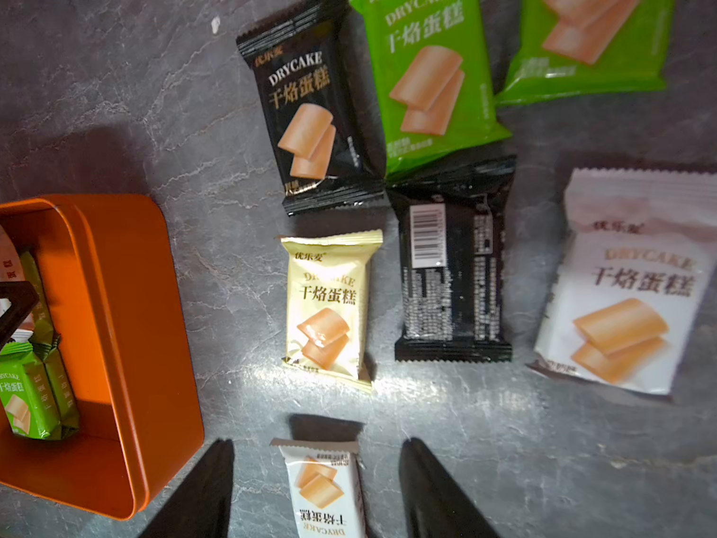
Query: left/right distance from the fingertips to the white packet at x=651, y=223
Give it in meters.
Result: 0.127 m right
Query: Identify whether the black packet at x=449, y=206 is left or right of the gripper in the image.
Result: Right
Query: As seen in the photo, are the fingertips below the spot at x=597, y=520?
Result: No
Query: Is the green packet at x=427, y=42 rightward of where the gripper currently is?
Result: Yes
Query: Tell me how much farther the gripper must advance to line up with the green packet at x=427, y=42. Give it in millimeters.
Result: ~94 mm
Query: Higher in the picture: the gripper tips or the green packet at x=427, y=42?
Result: The green packet at x=427, y=42
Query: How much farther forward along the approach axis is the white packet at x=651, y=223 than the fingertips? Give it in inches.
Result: ~2.2 in
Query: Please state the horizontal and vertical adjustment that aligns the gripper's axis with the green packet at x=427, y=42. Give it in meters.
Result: 0.046 m right and 0.110 m up
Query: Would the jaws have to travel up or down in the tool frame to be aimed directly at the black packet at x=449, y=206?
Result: Up
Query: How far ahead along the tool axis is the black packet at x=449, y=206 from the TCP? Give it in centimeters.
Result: ~7.8 cm
